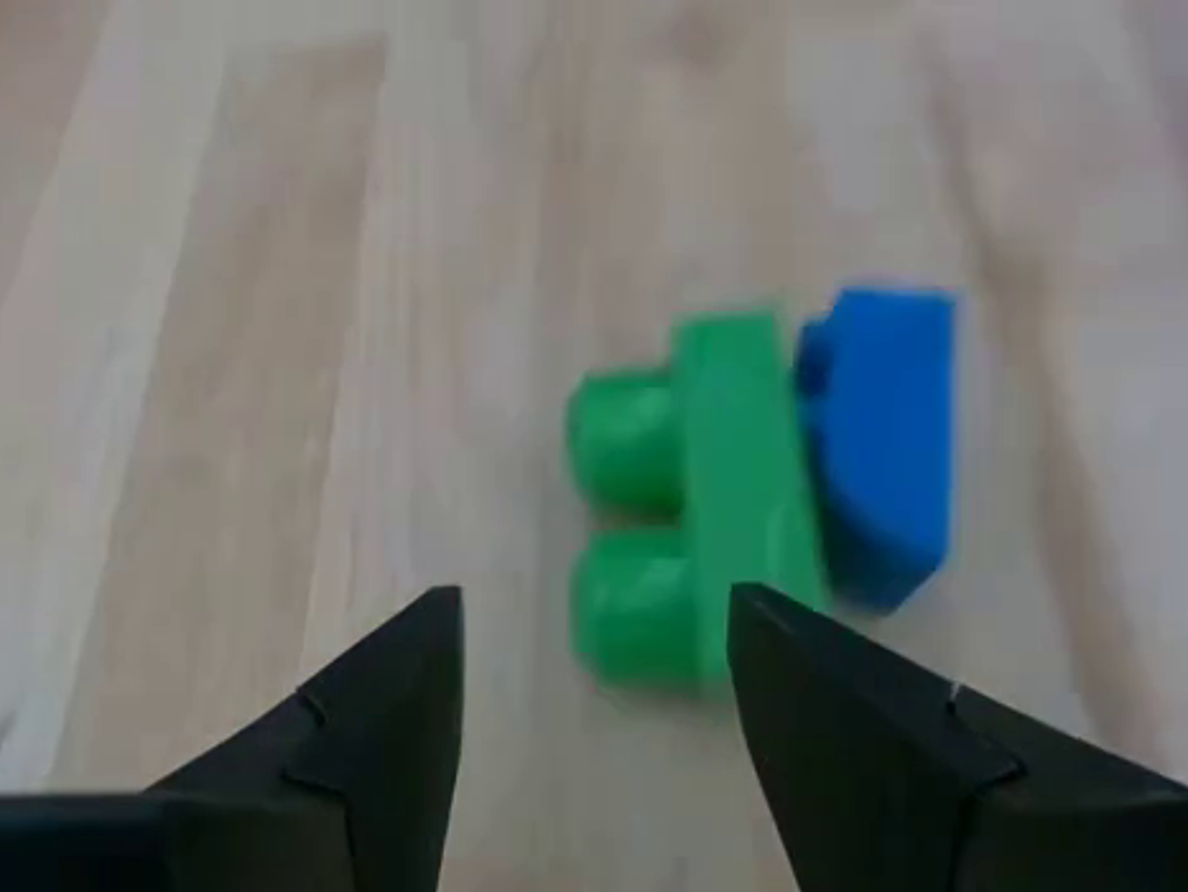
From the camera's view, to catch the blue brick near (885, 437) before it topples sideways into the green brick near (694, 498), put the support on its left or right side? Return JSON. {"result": "left"}
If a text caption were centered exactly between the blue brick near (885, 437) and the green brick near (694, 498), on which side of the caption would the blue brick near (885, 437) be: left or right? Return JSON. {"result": "right"}
